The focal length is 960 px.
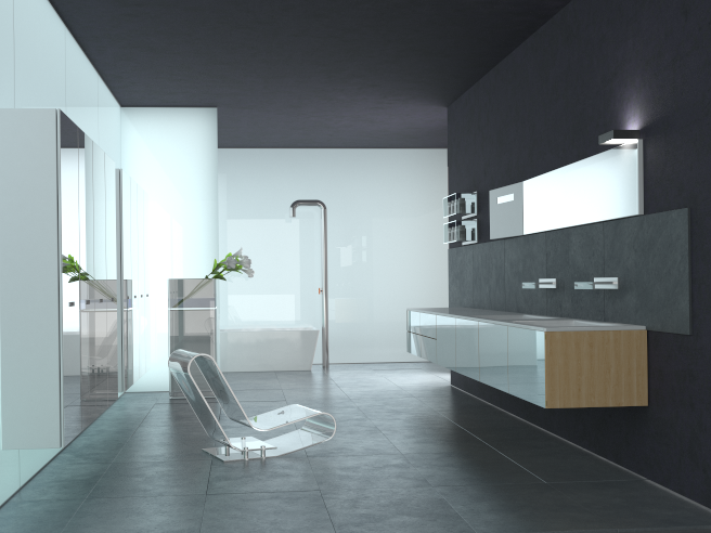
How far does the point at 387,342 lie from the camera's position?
16890 millimetres

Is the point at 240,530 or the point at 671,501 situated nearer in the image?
the point at 240,530

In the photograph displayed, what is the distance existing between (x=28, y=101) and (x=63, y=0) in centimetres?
128

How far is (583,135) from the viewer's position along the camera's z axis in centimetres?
797

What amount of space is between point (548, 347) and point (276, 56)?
4.90 meters

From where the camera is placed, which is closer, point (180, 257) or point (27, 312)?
point (27, 312)

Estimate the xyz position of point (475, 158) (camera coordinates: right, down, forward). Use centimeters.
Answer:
(144, -130, 1163)

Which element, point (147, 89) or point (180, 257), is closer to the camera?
point (147, 89)

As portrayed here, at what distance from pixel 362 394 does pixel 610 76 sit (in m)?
5.91

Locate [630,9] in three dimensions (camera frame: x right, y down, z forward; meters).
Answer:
(1.98, -1.86, 7.01)

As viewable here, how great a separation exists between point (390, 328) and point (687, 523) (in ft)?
37.5

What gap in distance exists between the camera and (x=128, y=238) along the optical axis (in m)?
9.94

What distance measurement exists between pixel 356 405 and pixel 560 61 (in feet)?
15.1

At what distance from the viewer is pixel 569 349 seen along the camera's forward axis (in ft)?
21.8

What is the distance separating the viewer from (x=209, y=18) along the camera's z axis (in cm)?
860

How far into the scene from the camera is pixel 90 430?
9.33 meters

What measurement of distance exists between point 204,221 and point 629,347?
730 centimetres

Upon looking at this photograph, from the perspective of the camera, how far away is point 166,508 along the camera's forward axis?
602 cm

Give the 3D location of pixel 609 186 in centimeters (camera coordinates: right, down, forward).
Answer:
(192, -60, 732)

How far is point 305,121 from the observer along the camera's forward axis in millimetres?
14128

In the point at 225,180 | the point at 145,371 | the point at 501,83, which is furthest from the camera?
the point at 225,180

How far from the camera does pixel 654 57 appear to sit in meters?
6.62

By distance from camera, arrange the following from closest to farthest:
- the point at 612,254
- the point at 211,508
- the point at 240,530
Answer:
the point at 240,530 < the point at 211,508 < the point at 612,254
